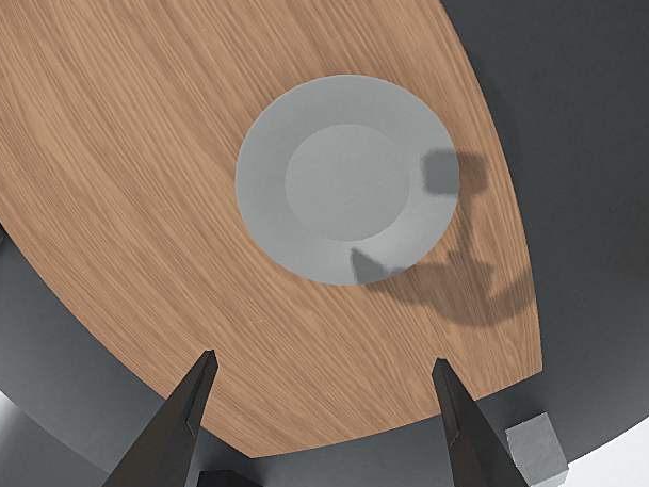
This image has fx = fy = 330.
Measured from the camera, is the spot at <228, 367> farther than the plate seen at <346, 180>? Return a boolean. True
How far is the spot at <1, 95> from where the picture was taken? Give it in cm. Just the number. 25.9
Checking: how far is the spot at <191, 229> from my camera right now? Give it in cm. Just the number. 35.6
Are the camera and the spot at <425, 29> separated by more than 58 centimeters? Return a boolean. False
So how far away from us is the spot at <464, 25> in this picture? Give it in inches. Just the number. 30.7
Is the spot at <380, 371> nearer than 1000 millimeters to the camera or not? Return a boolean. True
